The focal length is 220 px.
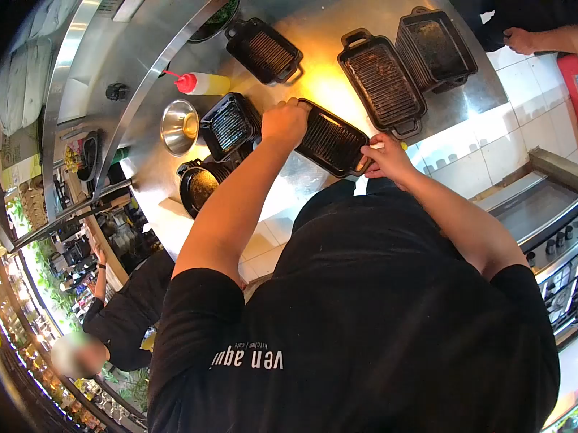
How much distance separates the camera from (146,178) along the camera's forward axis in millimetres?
879

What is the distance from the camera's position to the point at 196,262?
292mm

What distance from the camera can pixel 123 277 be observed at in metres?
1.22

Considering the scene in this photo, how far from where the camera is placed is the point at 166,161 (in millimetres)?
790

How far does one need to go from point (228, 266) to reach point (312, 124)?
0.43 meters

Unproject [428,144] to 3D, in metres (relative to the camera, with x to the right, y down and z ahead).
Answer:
(0.812, -0.435, 1.079)

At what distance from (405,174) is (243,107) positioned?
0.45m

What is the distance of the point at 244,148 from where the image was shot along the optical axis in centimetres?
55.4

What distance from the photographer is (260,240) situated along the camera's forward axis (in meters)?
1.67

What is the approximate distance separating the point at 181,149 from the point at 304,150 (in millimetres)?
417

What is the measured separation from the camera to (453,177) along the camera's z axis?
107.2cm

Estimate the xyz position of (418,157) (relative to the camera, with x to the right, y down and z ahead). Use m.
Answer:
(0.751, -0.352, 1.112)

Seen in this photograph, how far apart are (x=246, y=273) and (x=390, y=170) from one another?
1610mm

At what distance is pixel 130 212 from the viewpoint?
1.67 metres

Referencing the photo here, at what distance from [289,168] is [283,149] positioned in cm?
18.8

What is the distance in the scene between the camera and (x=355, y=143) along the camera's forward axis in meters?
0.53

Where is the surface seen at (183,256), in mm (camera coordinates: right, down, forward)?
(-163, 60, 311)
